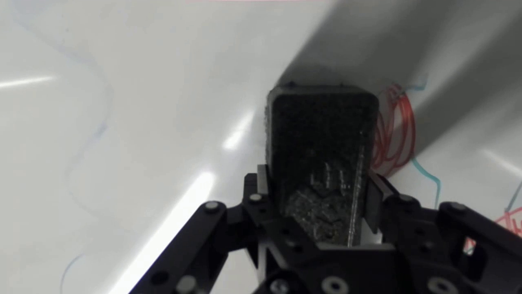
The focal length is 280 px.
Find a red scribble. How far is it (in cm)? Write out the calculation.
Position in the image: (388, 159)
Edge pixels: (390, 173), (402, 88)
Span in the image = sqrt((402 - 390)^2 + (173 - 88)^2) = 86 px
True span: about 4.9 cm
Depth = focal length * true span / span in the image = 280 * 4.9 / 86 = 16.0 cm
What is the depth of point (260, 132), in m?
0.169
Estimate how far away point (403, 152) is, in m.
0.162
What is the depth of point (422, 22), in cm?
13.8
